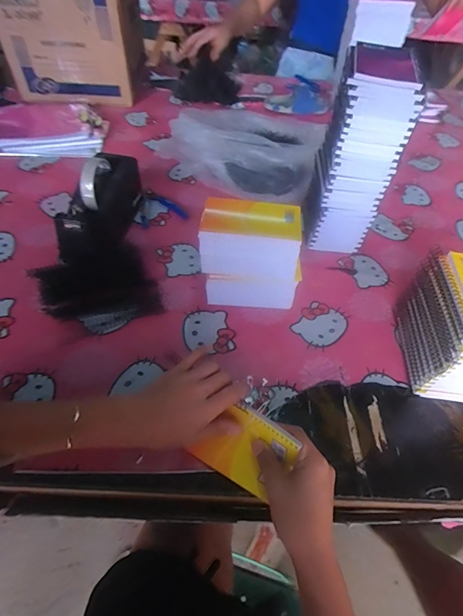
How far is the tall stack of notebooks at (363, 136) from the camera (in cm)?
58.0
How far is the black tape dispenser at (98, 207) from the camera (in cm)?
60.5
